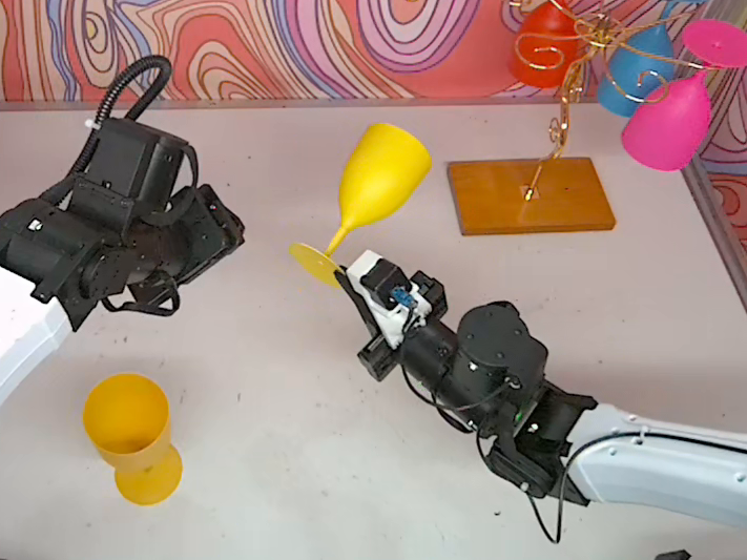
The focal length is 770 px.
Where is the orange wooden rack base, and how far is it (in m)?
(537, 194), 1.105 m
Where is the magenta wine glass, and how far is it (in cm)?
(668, 125), 89.0 cm
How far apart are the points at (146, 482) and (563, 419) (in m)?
0.46
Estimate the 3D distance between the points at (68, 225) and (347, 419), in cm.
51.8
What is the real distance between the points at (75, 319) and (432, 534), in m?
0.52
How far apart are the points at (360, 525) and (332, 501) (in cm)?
3.9
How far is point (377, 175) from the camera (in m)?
0.83
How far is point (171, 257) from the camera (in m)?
0.64
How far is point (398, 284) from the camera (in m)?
0.65
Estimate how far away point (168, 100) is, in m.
1.27
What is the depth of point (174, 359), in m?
0.95
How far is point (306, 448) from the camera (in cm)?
88.2
